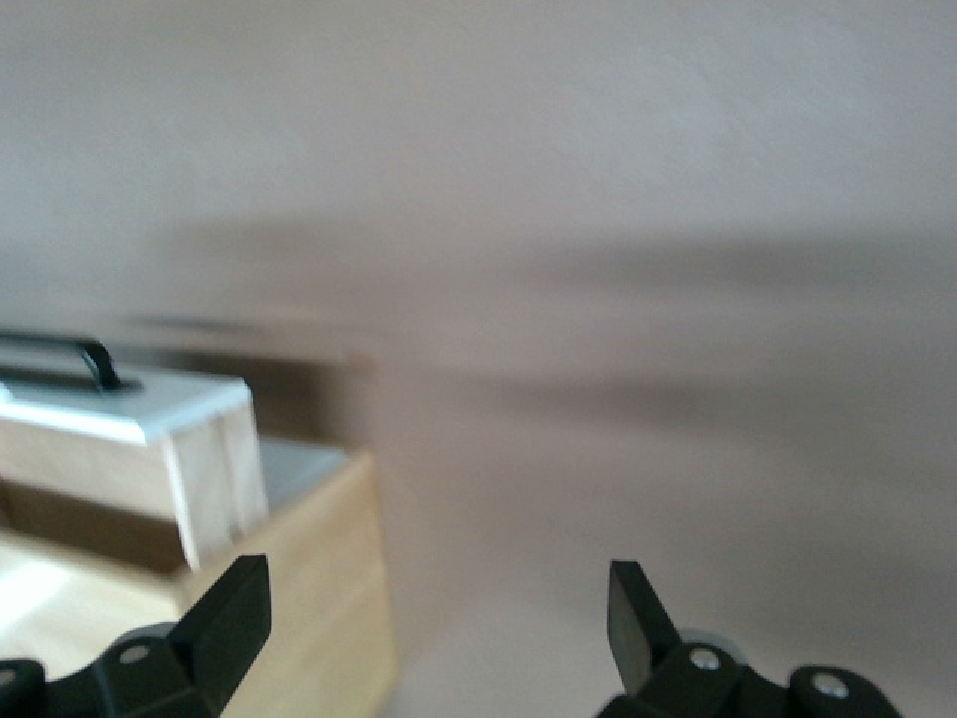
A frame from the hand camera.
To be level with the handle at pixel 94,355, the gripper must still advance 8.4 inches.
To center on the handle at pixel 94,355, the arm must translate left.
